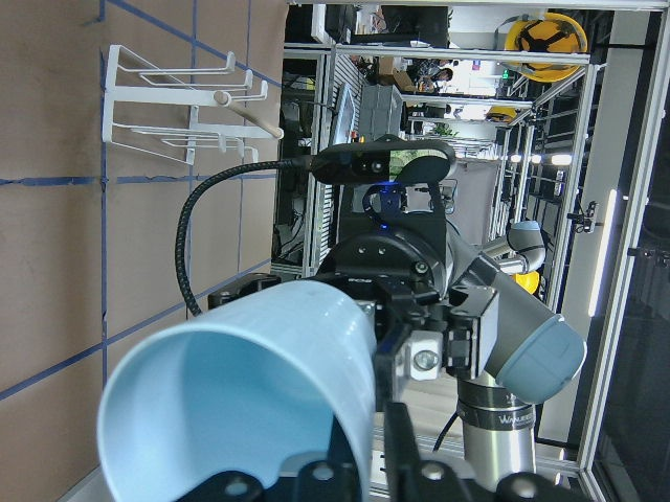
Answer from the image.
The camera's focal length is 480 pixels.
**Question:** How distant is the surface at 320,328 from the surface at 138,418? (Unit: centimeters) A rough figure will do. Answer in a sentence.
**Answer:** The straight-line distance between the surface at 138,418 and the surface at 320,328 is 6 cm.

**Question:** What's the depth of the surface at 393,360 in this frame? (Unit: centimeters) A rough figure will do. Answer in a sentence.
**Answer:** The depth of the surface at 393,360 is 17 cm.

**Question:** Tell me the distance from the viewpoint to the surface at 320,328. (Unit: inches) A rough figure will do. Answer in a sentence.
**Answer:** The surface at 320,328 lies at roughly 6 in from the camera.

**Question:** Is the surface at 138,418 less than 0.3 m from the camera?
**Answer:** yes

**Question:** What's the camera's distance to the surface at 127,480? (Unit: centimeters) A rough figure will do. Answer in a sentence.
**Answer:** From the viewpoint of this photo, the surface at 127,480 is 14 cm away.

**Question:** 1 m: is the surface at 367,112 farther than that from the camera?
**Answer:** yes

